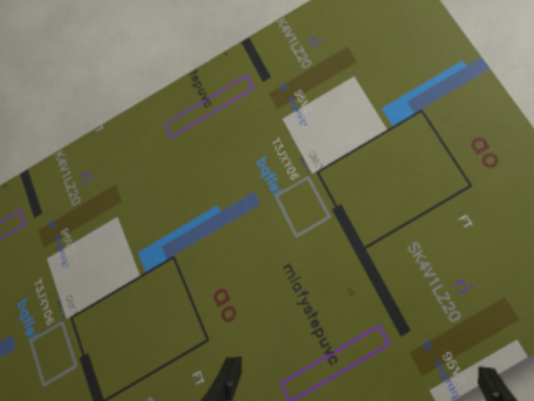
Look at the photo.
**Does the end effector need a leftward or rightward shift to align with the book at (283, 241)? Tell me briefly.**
Should be left.

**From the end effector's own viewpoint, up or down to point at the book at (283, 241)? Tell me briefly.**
Up, as the camera sees it.

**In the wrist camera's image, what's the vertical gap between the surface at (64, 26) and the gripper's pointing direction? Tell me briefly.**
A correction of 0.111 m up.

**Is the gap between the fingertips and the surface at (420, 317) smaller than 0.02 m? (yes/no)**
no

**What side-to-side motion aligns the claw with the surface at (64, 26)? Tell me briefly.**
0.148 m to the left, roughly.

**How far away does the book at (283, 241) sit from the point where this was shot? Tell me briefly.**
Depth: 0.212 m.

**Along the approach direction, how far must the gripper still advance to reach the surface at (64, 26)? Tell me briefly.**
Looks like 0.135 m.

